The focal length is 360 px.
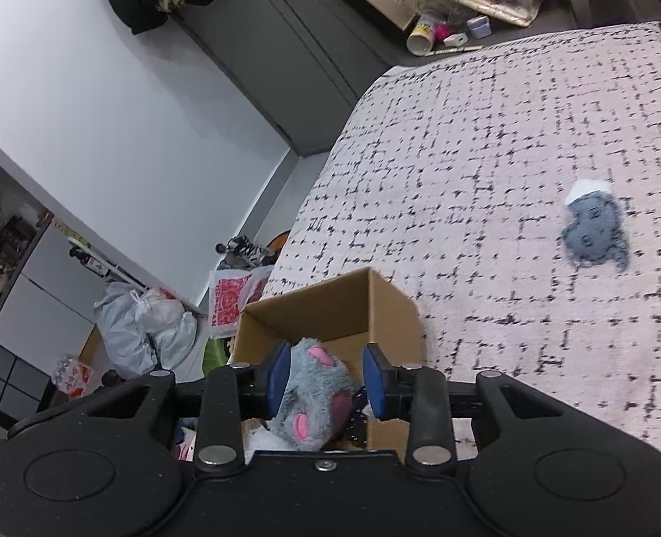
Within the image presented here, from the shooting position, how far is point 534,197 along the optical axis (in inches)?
12.56

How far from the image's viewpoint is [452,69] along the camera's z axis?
0.533m

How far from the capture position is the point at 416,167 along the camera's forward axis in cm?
45.9

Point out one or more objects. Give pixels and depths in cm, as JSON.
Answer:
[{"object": "grey cloth", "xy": [594, 231], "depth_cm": 23.5}]

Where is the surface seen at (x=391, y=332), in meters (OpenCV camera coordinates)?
(0.045, 0.047, 0.267)

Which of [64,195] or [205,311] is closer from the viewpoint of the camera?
[64,195]

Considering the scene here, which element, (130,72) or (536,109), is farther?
(130,72)

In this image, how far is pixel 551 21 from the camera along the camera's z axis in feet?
1.673

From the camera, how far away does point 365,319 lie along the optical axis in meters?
0.343

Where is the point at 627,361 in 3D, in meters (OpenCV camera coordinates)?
(0.208, 0.066, 0.188)

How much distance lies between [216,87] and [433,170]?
4.316 feet

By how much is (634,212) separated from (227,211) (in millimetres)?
1422

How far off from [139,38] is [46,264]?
1.499m

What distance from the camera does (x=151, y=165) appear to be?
3.963 ft

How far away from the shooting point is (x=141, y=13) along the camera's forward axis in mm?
944

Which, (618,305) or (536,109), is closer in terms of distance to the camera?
(618,305)

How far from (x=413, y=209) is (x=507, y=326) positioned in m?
0.193

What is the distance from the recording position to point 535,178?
0.328m
